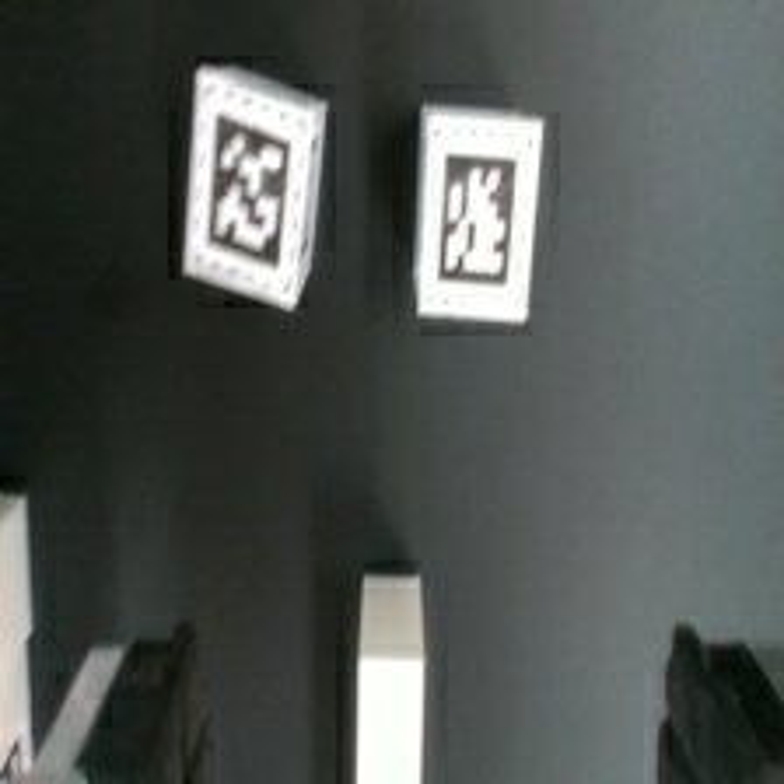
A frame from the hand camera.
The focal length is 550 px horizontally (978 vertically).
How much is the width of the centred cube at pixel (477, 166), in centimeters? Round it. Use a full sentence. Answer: The width across the centred cube at pixel (477, 166) works out to 3 centimeters.
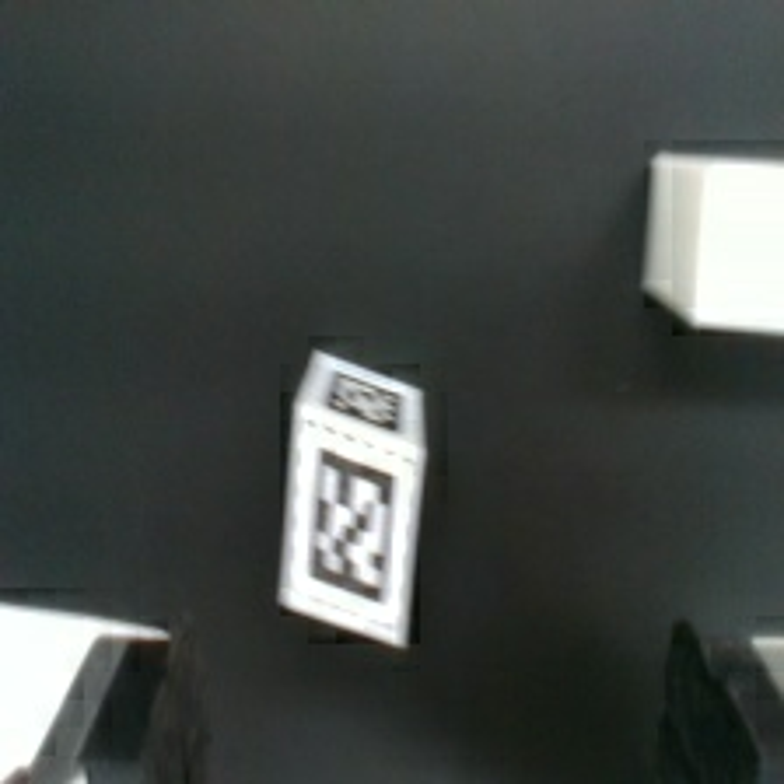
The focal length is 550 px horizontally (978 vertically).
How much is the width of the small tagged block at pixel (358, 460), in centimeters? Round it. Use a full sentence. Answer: The width across the small tagged block at pixel (358, 460) works out to 3 centimeters.
